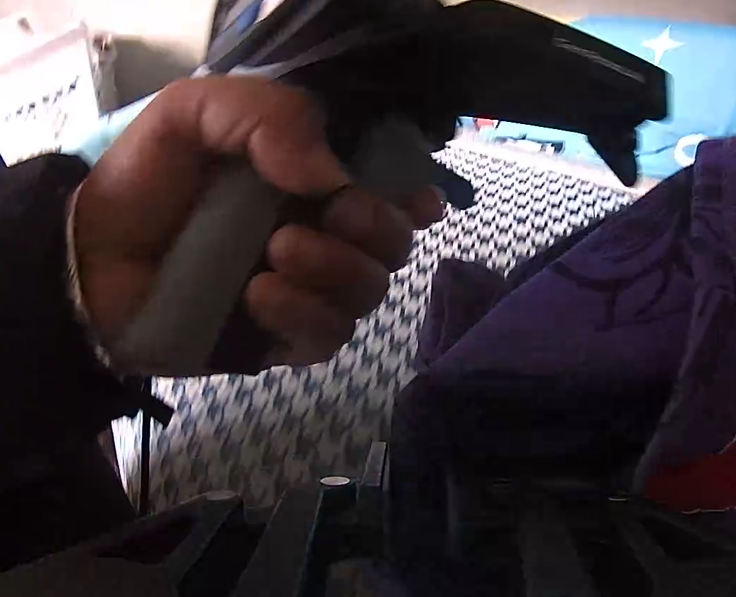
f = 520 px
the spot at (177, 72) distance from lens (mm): 1010
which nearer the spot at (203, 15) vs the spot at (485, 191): spot at (485, 191)
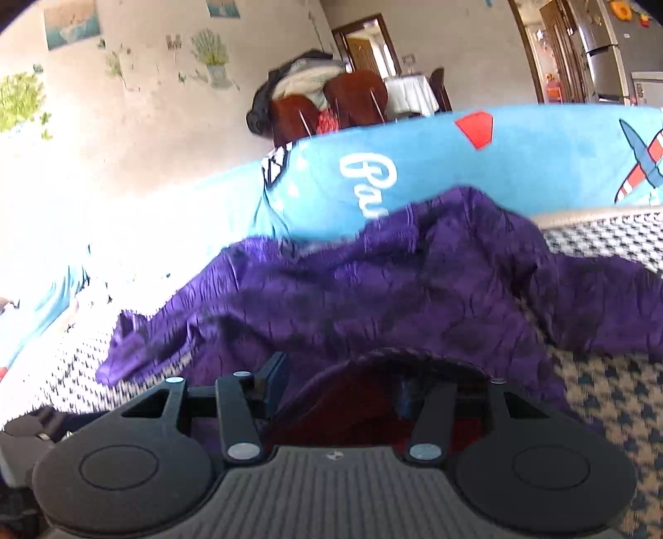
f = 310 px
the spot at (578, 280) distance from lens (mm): 223
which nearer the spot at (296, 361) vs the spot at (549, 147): spot at (296, 361)
